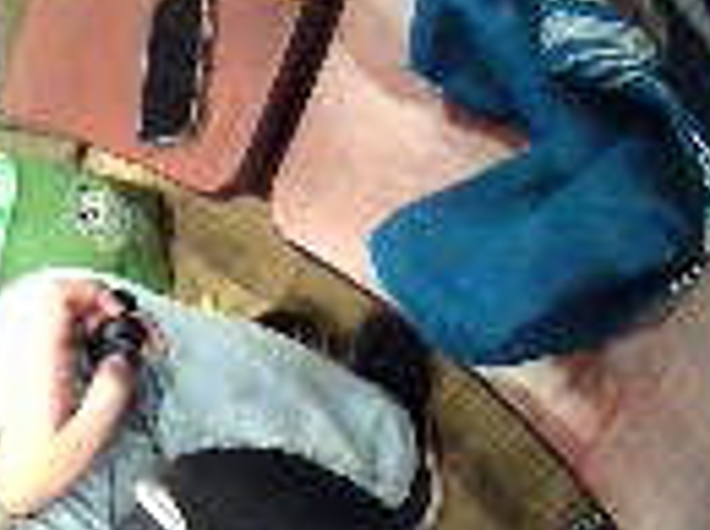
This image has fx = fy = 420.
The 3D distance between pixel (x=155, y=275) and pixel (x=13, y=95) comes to 0.46 m.
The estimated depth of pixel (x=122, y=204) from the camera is 0.78 m.
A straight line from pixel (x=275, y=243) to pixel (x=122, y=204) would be 0.31 m long.
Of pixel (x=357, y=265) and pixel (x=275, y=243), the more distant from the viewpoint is pixel (x=275, y=243).
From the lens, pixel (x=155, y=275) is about 0.83 m away.
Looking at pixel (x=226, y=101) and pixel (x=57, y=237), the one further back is pixel (x=57, y=237).
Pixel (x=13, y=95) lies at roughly 0.54 m from the camera.
